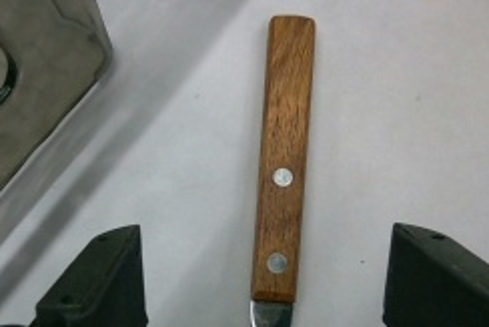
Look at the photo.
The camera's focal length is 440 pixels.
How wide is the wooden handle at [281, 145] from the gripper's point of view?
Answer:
0.5 inches
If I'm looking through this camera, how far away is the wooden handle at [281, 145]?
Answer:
5.4 inches
